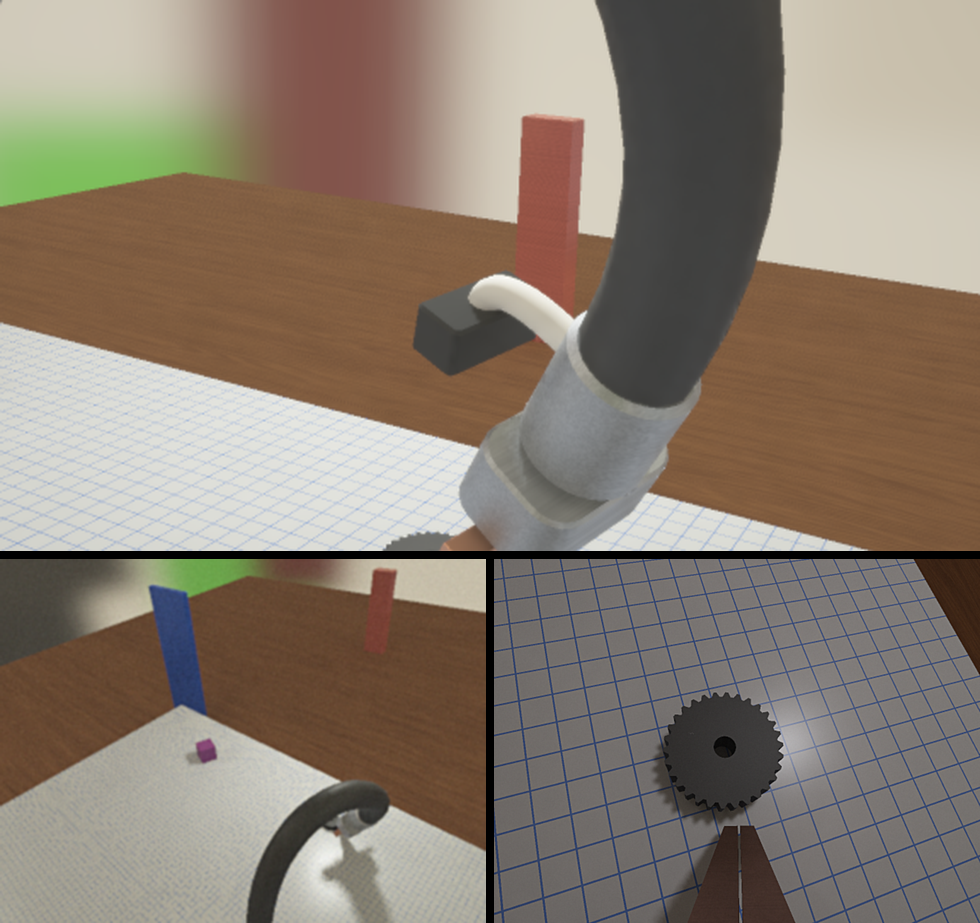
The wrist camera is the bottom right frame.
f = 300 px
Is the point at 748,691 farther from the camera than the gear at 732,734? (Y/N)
Y.
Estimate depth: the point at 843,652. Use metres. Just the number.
0.162
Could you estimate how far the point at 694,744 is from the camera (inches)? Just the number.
4.8
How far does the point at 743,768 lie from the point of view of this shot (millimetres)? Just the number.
121
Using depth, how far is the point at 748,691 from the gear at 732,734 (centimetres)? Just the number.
3.3
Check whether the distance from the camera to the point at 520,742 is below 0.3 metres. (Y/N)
Y.
